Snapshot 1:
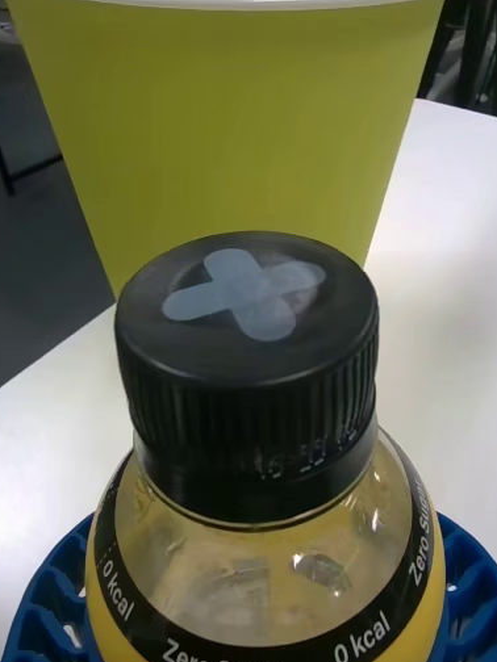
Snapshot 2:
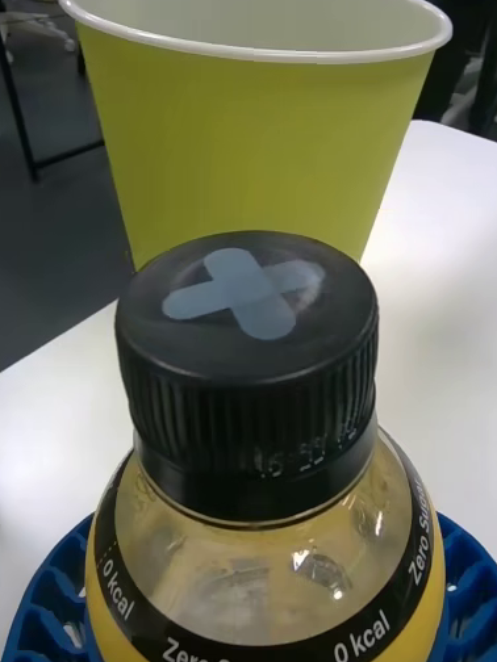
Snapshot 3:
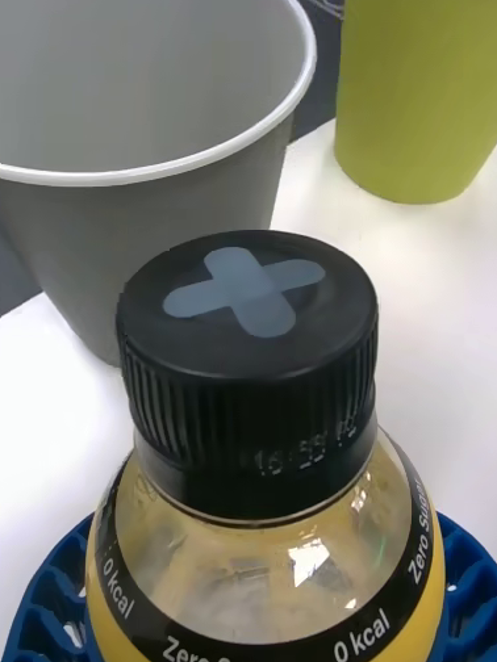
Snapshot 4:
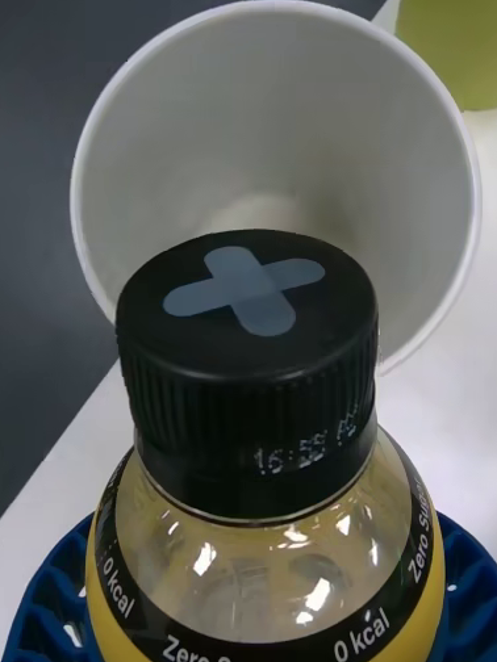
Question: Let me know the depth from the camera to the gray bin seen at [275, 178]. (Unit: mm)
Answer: 455 millimetres

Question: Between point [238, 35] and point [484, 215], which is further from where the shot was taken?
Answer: point [484, 215]

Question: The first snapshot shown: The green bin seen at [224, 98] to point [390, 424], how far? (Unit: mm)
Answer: 219 millimetres

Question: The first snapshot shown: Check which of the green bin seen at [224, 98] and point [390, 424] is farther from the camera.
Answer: point [390, 424]

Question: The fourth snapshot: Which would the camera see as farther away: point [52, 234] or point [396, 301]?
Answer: point [52, 234]

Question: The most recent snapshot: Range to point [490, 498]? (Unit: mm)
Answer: 456 millimetres

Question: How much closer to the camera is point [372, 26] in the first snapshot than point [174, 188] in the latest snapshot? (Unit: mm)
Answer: 202 millimetres

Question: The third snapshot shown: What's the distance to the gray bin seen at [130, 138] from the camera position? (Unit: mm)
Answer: 409 millimetres

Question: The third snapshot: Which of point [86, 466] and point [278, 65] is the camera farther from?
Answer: point [86, 466]

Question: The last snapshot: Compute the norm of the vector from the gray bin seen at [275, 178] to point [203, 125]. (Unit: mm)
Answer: 118 millimetres

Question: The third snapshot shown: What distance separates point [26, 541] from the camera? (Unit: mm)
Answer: 345 millimetres

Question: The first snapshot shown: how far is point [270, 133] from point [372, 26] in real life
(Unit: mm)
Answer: 51 millimetres

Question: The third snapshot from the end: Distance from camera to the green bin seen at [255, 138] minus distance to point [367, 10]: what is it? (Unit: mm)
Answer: -86 millimetres

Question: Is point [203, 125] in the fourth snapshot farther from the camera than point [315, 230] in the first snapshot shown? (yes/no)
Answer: yes

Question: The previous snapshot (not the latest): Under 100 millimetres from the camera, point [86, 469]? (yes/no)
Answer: no

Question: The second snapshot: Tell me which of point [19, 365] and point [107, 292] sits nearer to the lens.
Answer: point [19, 365]

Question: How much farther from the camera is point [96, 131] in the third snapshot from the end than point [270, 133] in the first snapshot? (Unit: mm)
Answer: 2067 millimetres

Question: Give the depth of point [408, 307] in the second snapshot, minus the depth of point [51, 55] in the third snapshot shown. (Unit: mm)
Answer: 115 millimetres

